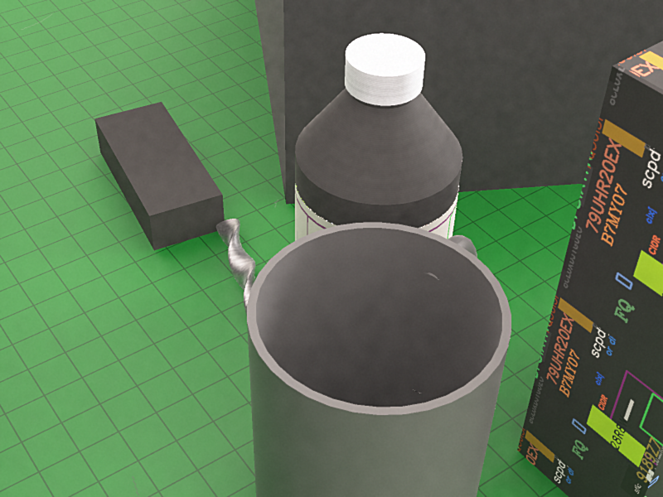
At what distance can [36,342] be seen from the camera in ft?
1.537

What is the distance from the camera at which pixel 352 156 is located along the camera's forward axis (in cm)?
38.5

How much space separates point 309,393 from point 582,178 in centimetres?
30.3

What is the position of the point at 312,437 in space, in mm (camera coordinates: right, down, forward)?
(-6, 61, 323)

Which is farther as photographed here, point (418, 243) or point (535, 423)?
point (535, 423)

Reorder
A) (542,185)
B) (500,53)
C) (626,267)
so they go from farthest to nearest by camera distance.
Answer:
(542,185) > (500,53) > (626,267)

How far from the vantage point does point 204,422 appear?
0.437m

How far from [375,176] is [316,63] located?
123mm

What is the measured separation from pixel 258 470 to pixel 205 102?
0.300 m

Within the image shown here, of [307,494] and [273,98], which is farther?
[273,98]

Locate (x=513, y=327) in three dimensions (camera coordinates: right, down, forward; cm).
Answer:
(8.7, 3.8, 48.2)

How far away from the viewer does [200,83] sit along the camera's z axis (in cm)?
63.0

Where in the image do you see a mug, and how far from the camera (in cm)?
(375, 350), 41.5 cm

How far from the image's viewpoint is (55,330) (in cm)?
47.4

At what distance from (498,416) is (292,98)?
18.5cm

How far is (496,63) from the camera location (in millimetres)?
501

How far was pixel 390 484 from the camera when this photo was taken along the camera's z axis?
0.331 meters

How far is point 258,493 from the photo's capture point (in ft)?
1.270
